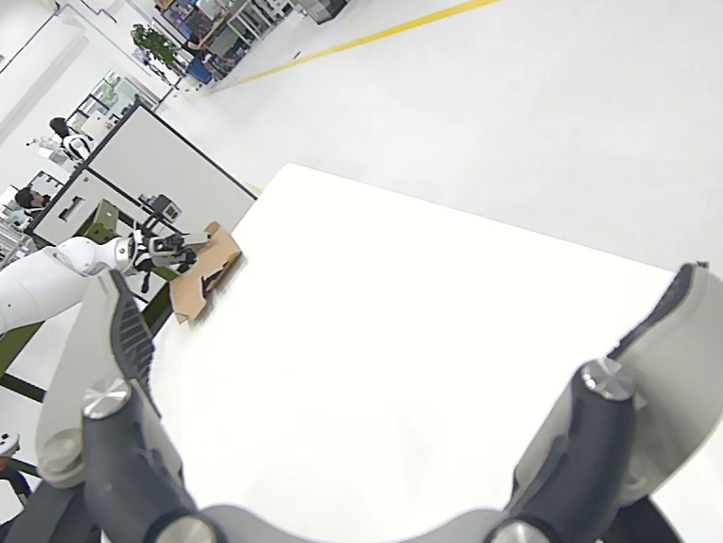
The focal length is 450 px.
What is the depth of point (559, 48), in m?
1.628
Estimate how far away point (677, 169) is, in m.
1.033
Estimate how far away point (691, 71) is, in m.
1.173
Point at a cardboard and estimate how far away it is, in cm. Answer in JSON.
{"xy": [220, 253], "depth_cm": 78.9}
